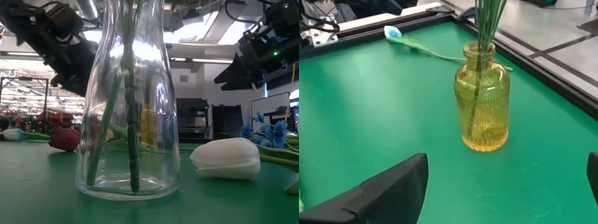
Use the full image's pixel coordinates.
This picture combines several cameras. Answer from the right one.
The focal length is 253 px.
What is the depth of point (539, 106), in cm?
39.1
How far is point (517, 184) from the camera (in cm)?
28.6
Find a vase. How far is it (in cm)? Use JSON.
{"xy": [482, 104], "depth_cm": 26.5}
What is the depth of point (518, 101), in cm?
40.3
